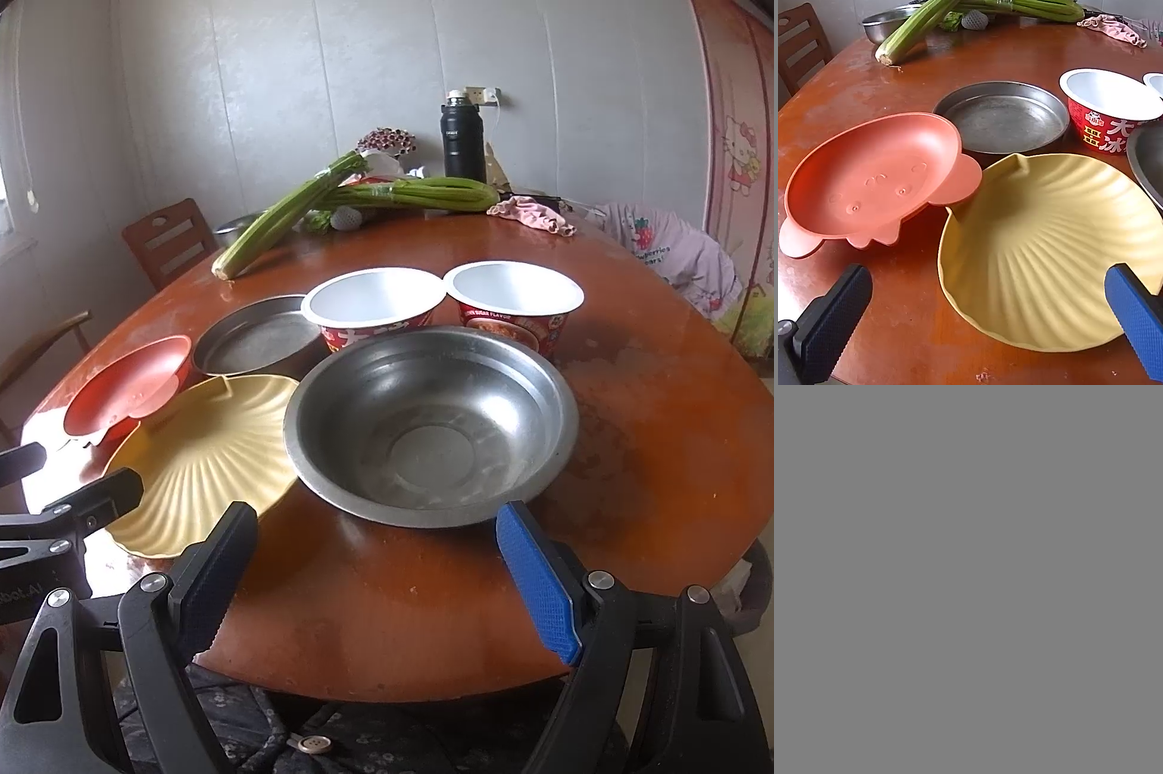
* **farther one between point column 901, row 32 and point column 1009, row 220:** Point column 901, row 32.
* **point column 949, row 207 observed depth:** 180 mm.
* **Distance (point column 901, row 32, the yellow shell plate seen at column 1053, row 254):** 452 mm.
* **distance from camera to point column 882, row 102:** 357 mm.
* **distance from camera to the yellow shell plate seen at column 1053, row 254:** 176 mm.
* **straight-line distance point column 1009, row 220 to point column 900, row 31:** 423 mm.
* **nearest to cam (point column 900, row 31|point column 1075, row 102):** Point column 1075, row 102.
